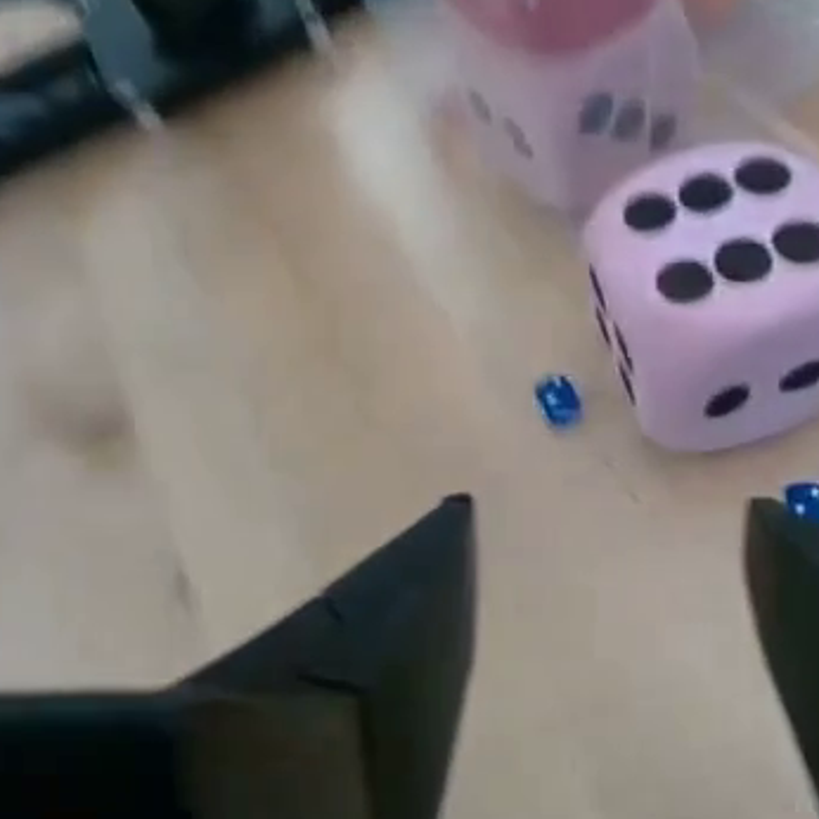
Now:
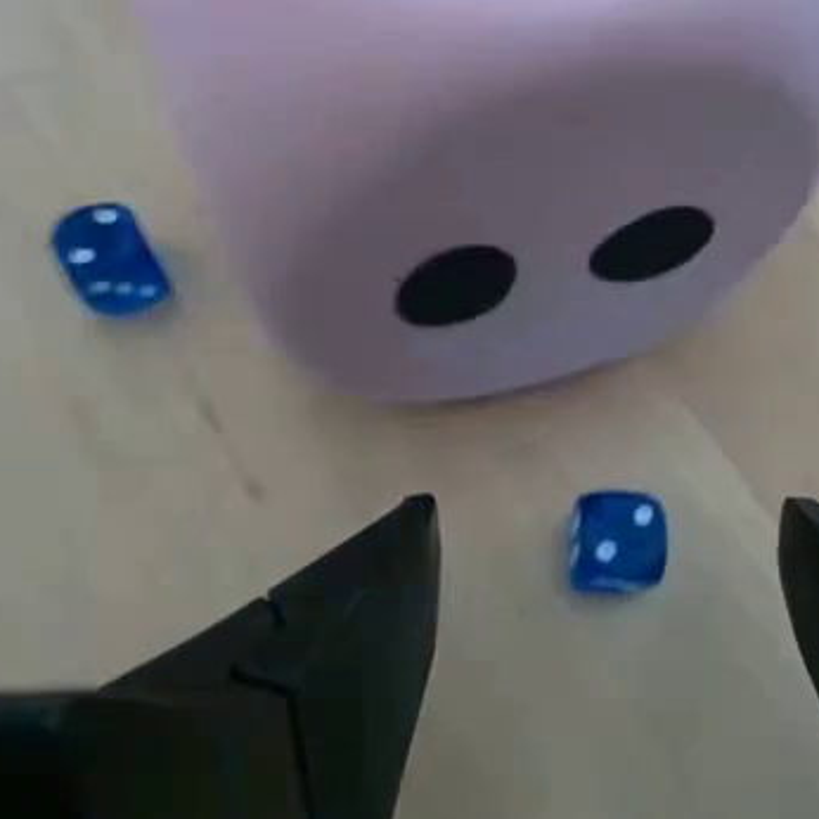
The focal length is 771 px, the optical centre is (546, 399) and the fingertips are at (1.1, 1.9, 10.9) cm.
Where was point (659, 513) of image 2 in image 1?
out of view
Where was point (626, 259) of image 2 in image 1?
[794, 381]
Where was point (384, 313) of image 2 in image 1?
[699, 413]
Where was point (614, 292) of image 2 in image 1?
[791, 394]
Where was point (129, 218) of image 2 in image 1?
[566, 380]
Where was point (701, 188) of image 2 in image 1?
out of view
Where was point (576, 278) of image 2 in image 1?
[774, 391]
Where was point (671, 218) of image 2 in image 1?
[811, 364]
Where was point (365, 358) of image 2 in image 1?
[688, 431]
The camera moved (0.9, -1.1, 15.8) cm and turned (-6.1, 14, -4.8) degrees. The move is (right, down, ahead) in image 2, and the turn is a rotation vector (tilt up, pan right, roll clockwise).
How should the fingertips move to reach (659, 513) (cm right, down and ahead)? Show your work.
Same point in image 1: out of view, so can't triangulate
Depth by eye: about 12.3 cm
Right of the camera = (x - centre x) * depth / focal length = (659 - 546) * 12.3 / 771 = 1.8 cm
Down from the camera = (y - centre y) * depth / focal length = (513 - 399) * 12.3 / 771 = 1.8 cm
From the fingertips = (right, down, depth) - fingertips = (1.8, 1.8, 12.3) - (1.1, 1.9, 10.9) = (0.7, -0.1, 1.4) cm
If I closed now, would that point be between the fingertips? maybe
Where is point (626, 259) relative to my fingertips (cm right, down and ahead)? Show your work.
Same point in image 1: (794, 381)
Lens distortion: small
With the camera's turn undone = (794, 381) rotated by (6.1, -14, 4.8) degrees = (603, 313)
Parallax in y = 313 - 259 = 54 px
Pixels from centre = 313 - 399 = -86 px
Depth = (focal length * move down - pixels from centre * move ahead) / parallax = (771 * (-1.1) - (-86) * 15.8) / 54 = (-848.1 - (-1358.8)) / 54 = 510.7 / 54 = 9.5 cm
Right of the camera = (x - centre x) * depth / focal length = (626 - 546) * 9.5 / 771 = 1.0 cm
Down from the camera = (y - centre y) * depth / focal length = (259 - 399) * 9.5 / 771 = -1.7 cm
From the fingertips = (right, down, depth) - fingertips = (1.0, -1.7, 9.5) - (1.1, 1.9, 10.9) = (-0.1, -3.6, -1.4) cm
If I closed now, would that point be between the fingertips? no
